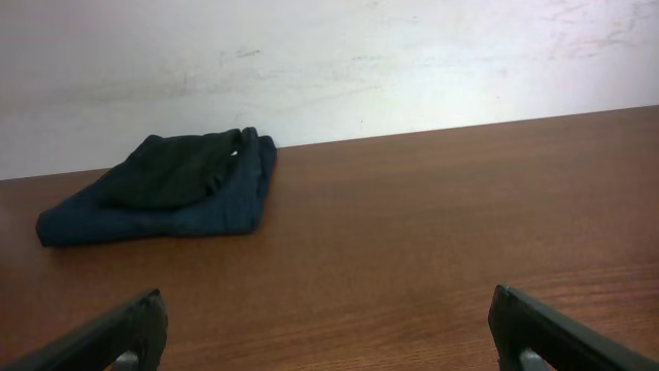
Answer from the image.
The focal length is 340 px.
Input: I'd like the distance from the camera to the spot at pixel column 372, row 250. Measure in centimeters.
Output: Roughly 36.5cm
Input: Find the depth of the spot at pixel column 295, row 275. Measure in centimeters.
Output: Roughly 34.2cm
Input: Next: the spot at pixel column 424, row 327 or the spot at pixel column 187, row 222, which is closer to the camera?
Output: The spot at pixel column 424, row 327
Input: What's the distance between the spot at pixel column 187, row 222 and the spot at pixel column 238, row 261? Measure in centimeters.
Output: Roughly 7.9cm
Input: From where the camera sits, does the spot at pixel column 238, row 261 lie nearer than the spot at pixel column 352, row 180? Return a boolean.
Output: True
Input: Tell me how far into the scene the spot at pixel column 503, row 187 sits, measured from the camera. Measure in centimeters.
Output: Roughly 45.8cm
